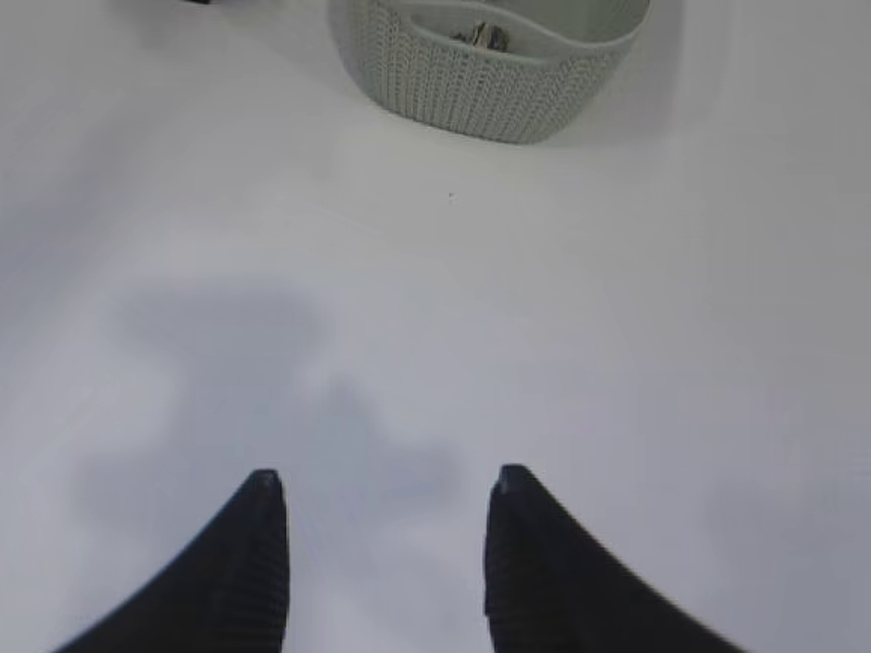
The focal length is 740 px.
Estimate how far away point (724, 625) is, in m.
0.329
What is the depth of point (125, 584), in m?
0.316
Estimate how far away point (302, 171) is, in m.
0.405
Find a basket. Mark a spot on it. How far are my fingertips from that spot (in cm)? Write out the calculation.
Where the fingertips would meet: at (383, 488), depth ≈ 12.1 cm
Basket: at (514, 97), depth ≈ 37.3 cm
Ahead = object depth - fingertip depth = 37.3 - 12.1 = 25.2 cm
Right of the fingertips ≈ 6.3 cm
Down from the fingertips ≈ -14.4 cm
Straight-line distance = sqrt(ahead^2 + right^2 + down^2) = sqrt(25.2^2 + 6.3^2 + (-14.4)^2) = 29.7 cm
